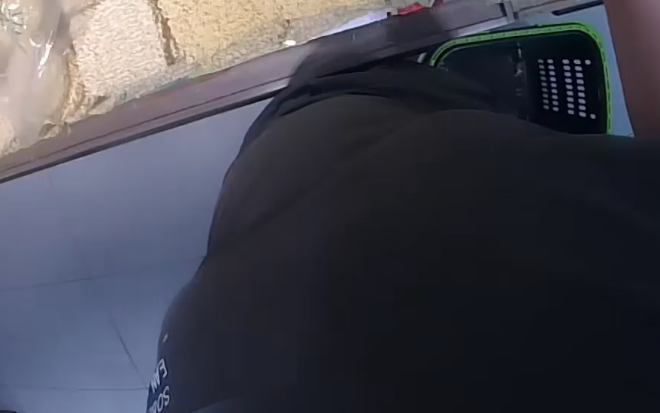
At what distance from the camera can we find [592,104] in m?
1.009

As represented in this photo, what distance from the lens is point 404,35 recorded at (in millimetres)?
730

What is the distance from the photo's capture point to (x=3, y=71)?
448mm

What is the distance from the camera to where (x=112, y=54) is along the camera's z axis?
478 mm

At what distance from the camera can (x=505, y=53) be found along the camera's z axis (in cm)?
127.8

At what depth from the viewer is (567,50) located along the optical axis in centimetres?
106.7

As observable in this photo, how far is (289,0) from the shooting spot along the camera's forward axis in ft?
1.488
